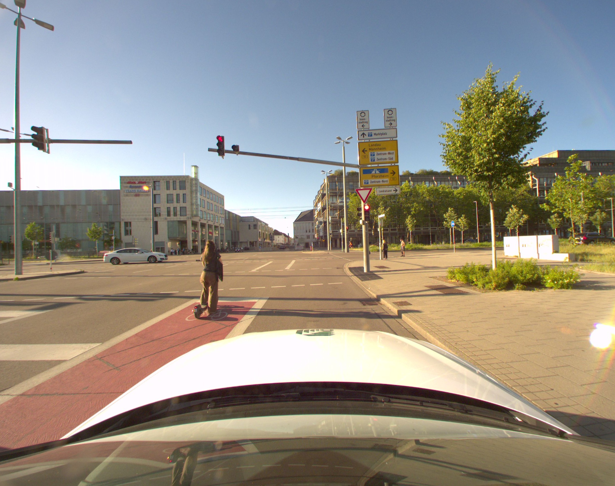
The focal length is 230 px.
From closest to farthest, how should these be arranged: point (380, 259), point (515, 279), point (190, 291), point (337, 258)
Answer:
1. point (515, 279)
2. point (190, 291)
3. point (380, 259)
4. point (337, 258)

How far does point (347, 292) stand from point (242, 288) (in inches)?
139

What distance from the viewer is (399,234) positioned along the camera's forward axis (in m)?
68.3

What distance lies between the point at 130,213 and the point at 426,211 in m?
78.3

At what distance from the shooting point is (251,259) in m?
21.9

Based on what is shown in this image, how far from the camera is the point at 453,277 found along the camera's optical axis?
26.2ft

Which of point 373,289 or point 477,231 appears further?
point 477,231

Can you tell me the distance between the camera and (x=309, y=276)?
10.5 meters

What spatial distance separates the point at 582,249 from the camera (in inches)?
644

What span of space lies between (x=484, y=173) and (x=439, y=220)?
205 ft

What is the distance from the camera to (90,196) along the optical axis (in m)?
59.9

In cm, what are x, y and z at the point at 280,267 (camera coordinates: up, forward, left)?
(-160, 1445, 197)

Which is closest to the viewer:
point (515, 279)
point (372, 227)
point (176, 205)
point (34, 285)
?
point (515, 279)

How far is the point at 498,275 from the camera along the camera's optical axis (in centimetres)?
626

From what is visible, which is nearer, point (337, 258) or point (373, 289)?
point (373, 289)

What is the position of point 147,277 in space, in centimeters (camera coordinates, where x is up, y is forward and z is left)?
(-171, 1124, 800)

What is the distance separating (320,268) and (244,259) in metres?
11.7

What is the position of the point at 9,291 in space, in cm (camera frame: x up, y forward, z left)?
(-170, 801, 1054)

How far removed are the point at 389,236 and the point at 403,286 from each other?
63066 millimetres

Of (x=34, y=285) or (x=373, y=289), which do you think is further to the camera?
(x=34, y=285)

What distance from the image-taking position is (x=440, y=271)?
32.1ft

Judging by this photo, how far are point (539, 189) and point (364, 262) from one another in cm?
8395

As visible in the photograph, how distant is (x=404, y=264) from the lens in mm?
13787
